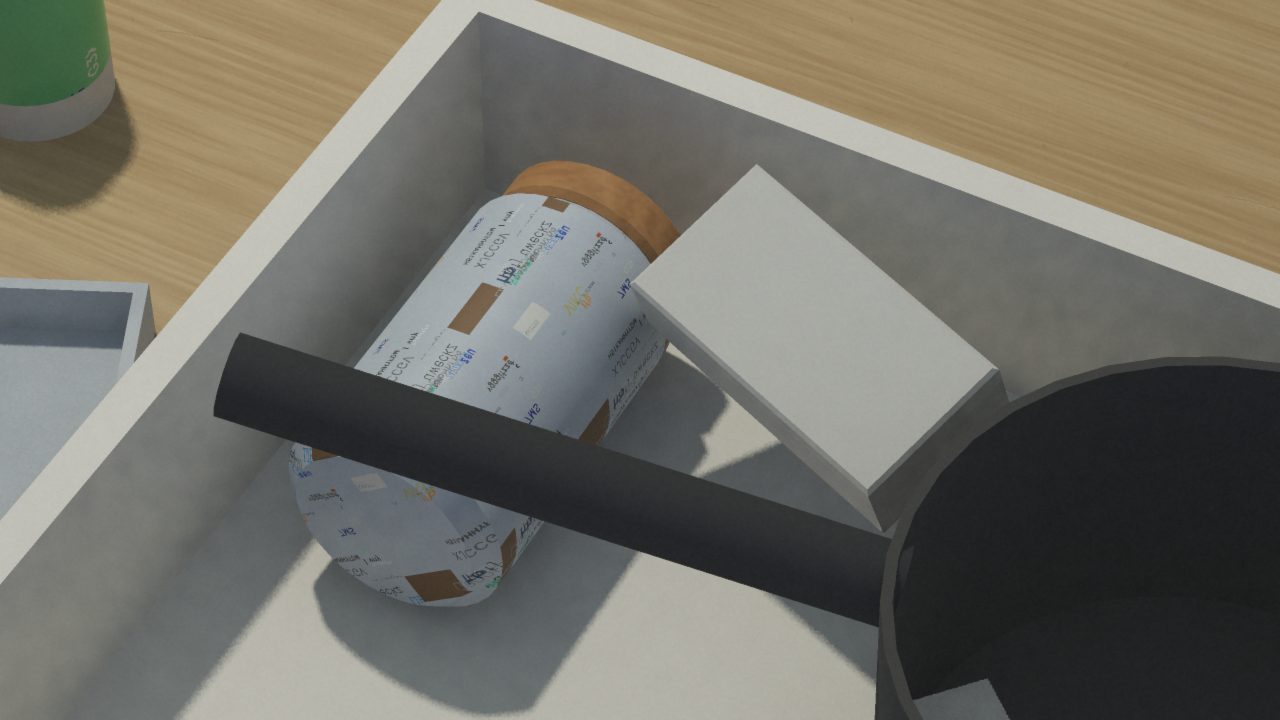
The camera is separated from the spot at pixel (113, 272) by 1058 millimeters.
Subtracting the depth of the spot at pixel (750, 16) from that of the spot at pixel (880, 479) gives -215 millimeters.
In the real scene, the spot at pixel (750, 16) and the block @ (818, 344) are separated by 222 millimeters, point to point.
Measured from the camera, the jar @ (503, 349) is 947 millimeters away.
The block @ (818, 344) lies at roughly 939 millimeters from the camera.
